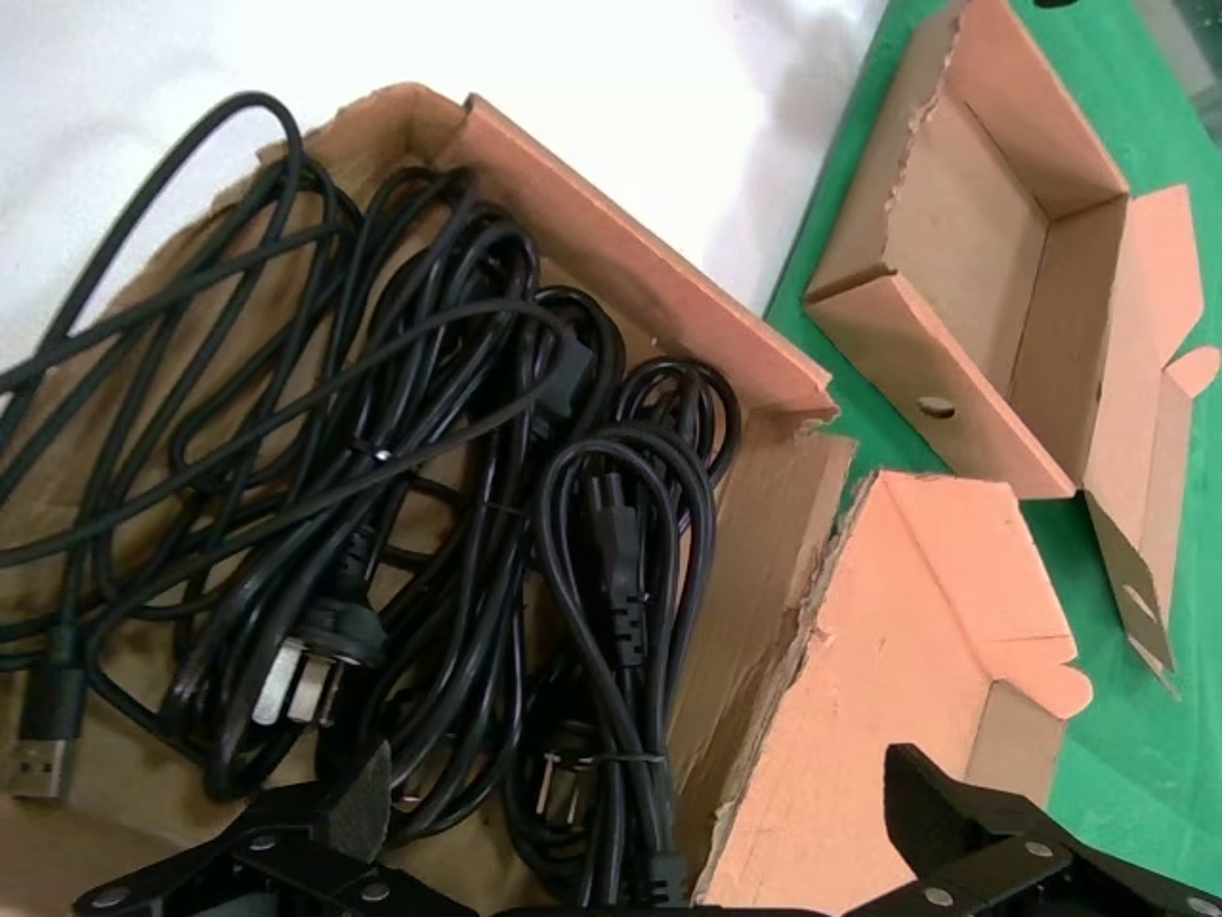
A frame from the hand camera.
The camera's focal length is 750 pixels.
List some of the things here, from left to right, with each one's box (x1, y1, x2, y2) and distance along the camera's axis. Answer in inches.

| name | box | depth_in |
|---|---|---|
| brown cardboard box | [0, 86, 1071, 913] | 11.3 |
| black USB cable | [0, 94, 622, 800] | 8.9 |
| brown cardboard box | [703, 472, 1092, 913] | 14.6 |
| brown cardboard box | [806, 0, 1218, 671] | 18.9 |

